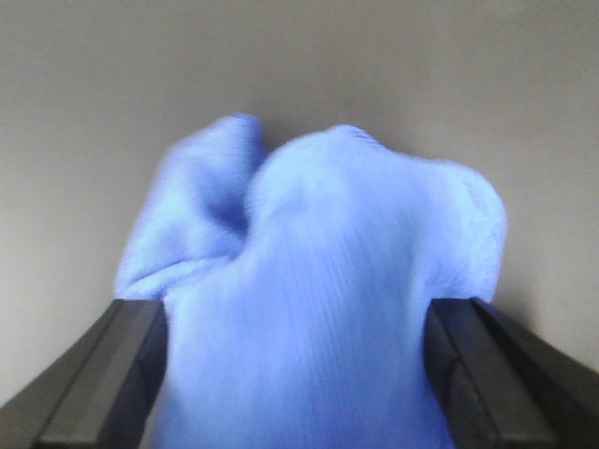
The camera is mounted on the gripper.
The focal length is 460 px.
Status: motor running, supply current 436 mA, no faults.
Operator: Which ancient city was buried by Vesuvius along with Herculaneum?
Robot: Pompeii
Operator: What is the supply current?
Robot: 436 mA
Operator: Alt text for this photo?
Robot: A blurry close-up of crumpled blue fabric between two dark gripper fingers over a grey-brown surface.
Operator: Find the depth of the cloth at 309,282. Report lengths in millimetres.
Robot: Seen from the camera, the cloth at 309,282 lies at a depth of 110 millimetres.
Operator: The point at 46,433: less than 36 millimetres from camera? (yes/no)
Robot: No
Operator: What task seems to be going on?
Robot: Picking up a blue cloth
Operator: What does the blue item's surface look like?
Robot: It looks soft and rumpled, with smooth folds and no clear print.
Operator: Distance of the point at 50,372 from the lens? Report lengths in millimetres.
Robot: The range from the camera to the point at 50,372 is 81 millimetres.
